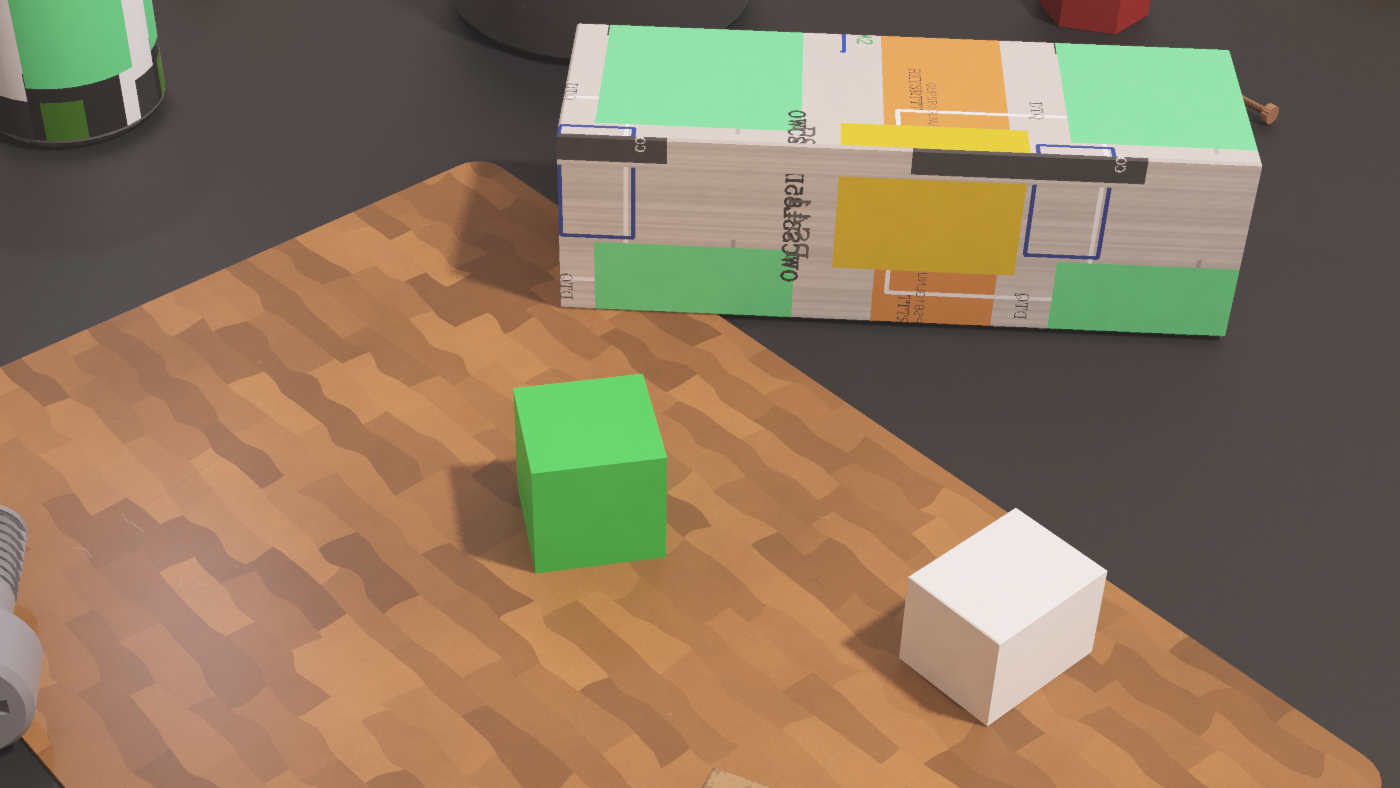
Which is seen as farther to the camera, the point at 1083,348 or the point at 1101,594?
the point at 1083,348

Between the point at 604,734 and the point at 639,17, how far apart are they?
339 mm

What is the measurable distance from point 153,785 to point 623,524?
0.468ft

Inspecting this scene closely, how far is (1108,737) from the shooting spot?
554 millimetres

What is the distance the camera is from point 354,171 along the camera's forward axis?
0.755 meters

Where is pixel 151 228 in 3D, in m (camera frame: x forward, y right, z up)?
(0.726, -0.186, 0.056)

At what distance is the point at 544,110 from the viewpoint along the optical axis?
0.789 m

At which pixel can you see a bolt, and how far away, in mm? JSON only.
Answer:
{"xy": [1265, 111], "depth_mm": 788}

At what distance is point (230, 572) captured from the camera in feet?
1.952

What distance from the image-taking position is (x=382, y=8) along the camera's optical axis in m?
0.846

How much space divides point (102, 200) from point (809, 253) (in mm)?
250

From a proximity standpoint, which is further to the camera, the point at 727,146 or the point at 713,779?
the point at 727,146

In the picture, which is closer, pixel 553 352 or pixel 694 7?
pixel 553 352

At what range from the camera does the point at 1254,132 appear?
787 mm

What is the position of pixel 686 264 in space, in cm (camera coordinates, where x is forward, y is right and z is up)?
(67.9, -0.4, 4.1)

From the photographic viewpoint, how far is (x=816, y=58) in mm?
689

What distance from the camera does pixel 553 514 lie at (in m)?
0.584

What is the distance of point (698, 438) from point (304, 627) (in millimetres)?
134

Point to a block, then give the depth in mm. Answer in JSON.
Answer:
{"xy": [1001, 615], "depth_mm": 544}
